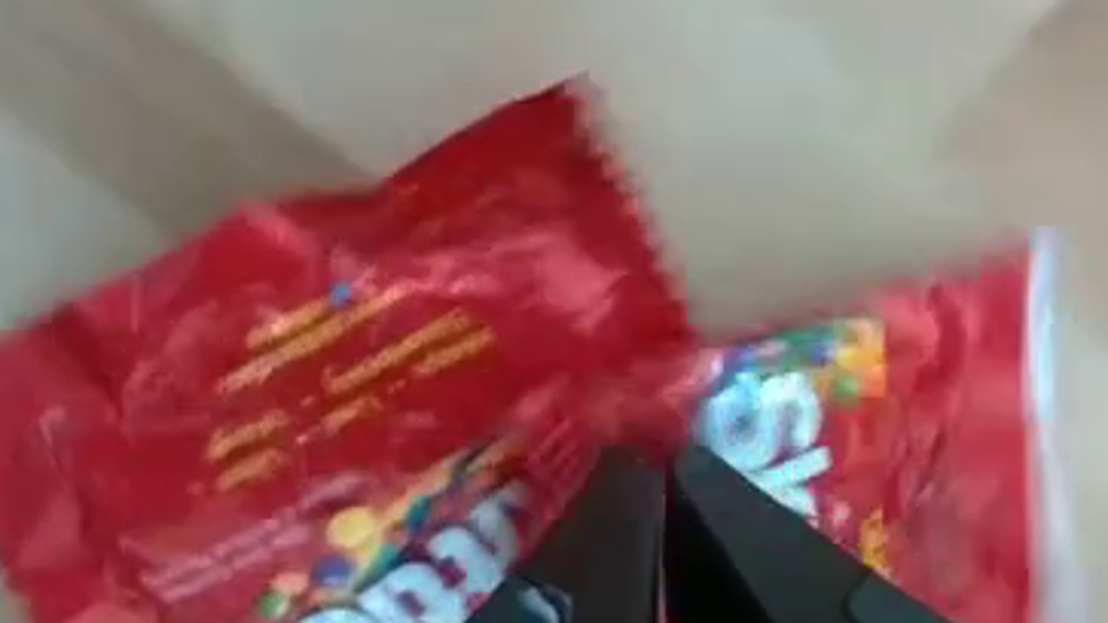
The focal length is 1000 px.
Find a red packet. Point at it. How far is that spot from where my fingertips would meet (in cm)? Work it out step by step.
Where the fingertips would meet: at (684, 500), depth ≈ 10.9 cm
Red packet: at (233, 453), depth ≈ 11.2 cm
Forward = object depth - fingertip depth = 11.2 - 10.9 = 0.3 cm
Right of the fingertips ≈ -5.1 cm
Down from the fingertips ≈ -0.5 cm
Straight-line distance = sqrt(forward^2 + right^2 + down^2) = sqrt(0.3^2 + (-5.1)^2 + (-0.5)^2) = 5.1 cm
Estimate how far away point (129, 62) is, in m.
0.10
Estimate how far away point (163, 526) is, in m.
0.11
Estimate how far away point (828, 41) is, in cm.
11.6
